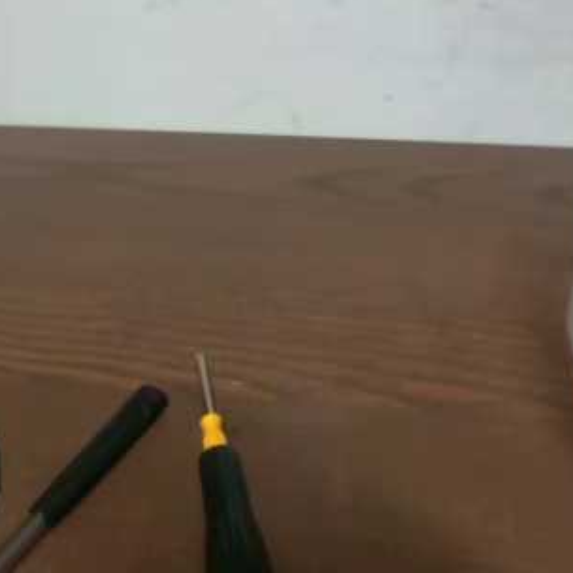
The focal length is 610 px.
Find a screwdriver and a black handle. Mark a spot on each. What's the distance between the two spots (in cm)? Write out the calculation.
Screwdriver: at (240, 524), depth ≈ 24.9 cm
Black handle: at (144, 406), depth ≈ 30.7 cm
Difference in the image plane ≈ 6.3 cm
Depth difference = 30.7 - 24.9 = 5.8 cm
Straight-line distance = √(difference in the image plane² + depth difference²) = √(6.3² + 5.8²) = 8.6 cm
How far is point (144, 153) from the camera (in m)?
0.581
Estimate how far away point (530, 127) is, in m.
0.579
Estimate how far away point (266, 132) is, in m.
0.608
